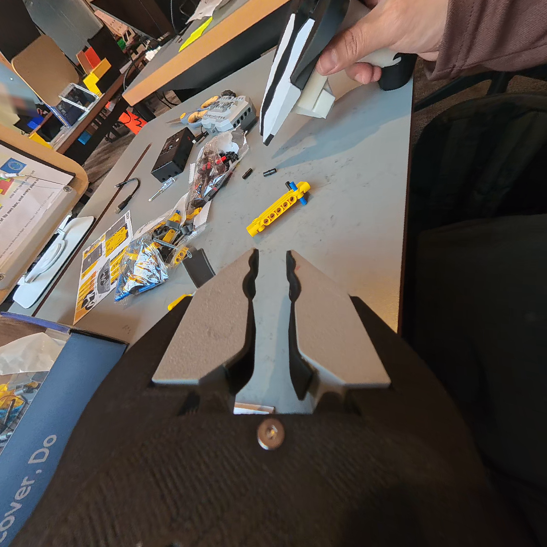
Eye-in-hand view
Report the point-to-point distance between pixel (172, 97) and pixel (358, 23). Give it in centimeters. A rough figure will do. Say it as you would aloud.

Two hundred ninety-five centimetres.

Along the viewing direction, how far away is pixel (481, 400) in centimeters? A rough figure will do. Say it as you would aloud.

Nineteen centimetres.

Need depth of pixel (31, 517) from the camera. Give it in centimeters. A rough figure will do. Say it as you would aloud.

Four centimetres.

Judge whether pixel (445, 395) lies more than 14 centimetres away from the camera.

No.

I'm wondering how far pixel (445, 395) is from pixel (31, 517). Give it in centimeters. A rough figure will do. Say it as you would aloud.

Nine centimetres.

